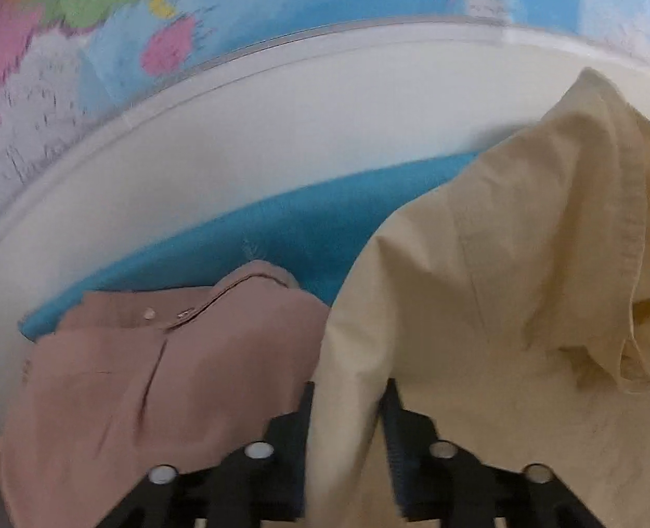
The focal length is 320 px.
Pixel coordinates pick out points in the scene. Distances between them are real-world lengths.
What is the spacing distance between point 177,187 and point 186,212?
0.024 meters

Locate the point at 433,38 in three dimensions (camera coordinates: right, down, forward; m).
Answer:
(0.063, -0.145, 0.156)

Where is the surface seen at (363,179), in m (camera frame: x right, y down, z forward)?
(0.026, -0.061, 0.221)

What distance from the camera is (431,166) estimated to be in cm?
21.9

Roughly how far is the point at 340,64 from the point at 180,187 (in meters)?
0.137

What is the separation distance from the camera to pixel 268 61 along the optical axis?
0.159 meters

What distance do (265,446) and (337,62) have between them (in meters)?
0.195

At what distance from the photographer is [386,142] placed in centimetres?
21.4

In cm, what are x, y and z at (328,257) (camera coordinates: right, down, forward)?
(0.2, -0.5, 23.6)

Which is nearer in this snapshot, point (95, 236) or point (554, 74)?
point (554, 74)

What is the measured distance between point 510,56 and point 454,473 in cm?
24.5

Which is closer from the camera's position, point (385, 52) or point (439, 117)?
point (385, 52)

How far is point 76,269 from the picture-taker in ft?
0.770

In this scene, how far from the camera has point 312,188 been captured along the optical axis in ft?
0.734

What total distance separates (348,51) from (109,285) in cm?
24.9

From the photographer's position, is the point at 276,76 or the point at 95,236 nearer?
the point at 276,76

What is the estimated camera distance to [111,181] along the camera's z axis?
18.9cm

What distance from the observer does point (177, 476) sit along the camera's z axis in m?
0.059

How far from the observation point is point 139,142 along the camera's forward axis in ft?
0.578

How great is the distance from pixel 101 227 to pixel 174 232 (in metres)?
0.066

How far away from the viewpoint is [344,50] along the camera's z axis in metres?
0.161
